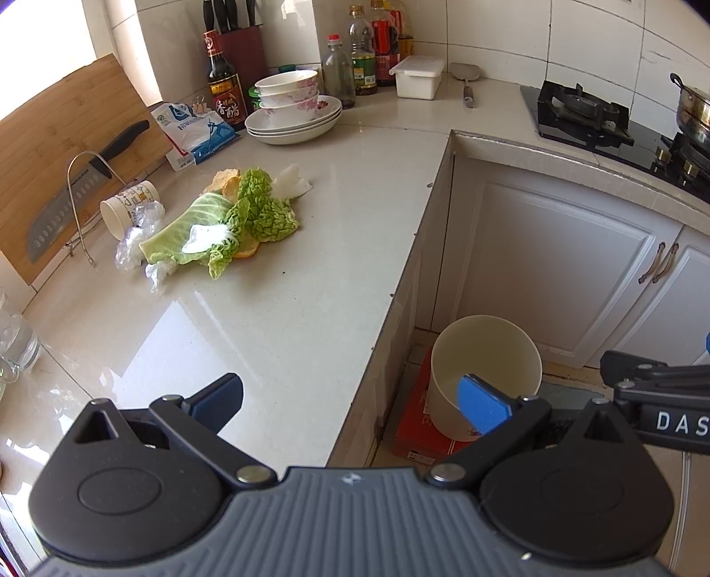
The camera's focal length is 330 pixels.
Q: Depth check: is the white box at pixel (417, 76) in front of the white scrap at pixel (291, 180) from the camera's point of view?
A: no
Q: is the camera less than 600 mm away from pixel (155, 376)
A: yes
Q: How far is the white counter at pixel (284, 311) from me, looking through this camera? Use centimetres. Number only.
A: 29.8
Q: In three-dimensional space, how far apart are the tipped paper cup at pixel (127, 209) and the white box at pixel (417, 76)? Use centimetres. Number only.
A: 63.3
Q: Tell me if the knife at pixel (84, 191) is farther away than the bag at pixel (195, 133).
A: no
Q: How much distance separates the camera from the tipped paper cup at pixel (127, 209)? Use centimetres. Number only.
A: 38.2
